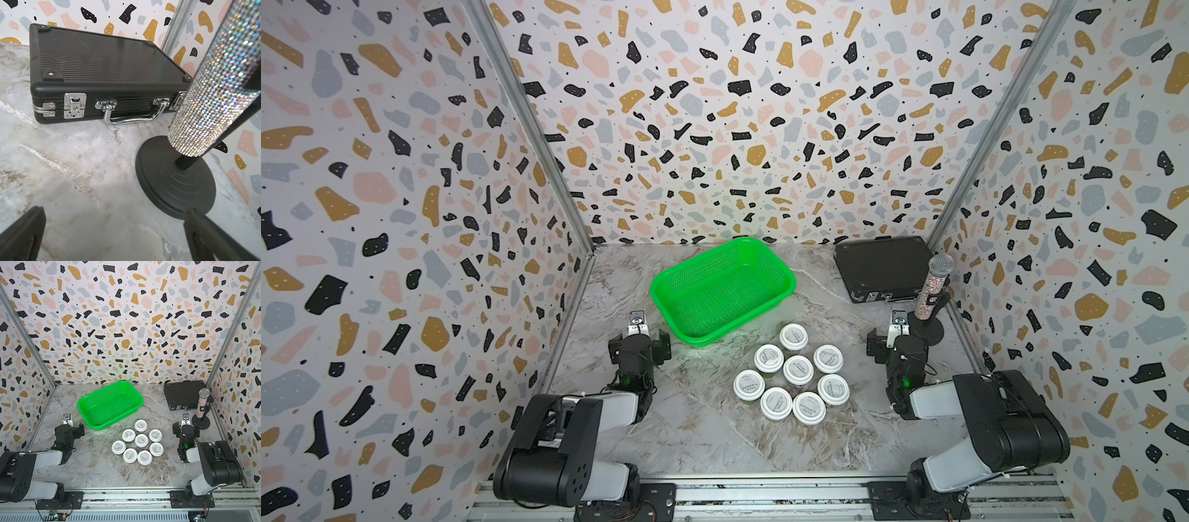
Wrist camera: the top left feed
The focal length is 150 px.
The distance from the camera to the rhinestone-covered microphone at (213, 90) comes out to 95 millimetres.
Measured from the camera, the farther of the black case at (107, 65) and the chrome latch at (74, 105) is the black case.
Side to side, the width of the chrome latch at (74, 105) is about 28 millimetres.
